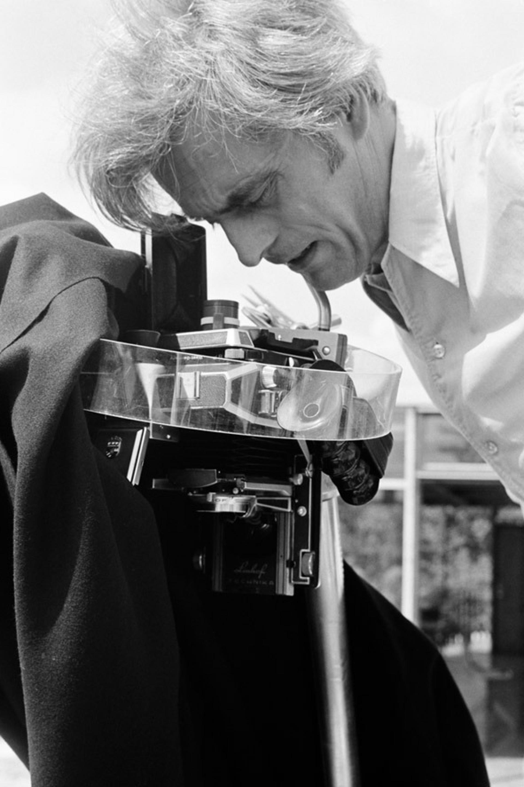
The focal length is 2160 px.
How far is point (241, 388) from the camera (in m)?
1.616
